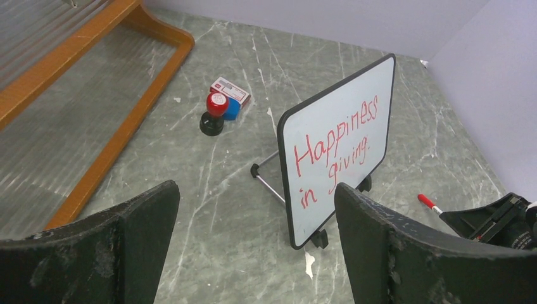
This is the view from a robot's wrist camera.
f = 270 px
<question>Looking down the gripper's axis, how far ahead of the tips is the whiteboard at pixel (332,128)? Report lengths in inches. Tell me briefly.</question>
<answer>7 inches.</answer>
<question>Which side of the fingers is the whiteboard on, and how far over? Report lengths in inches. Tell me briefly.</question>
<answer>Probably 4 inches to the right.</answer>
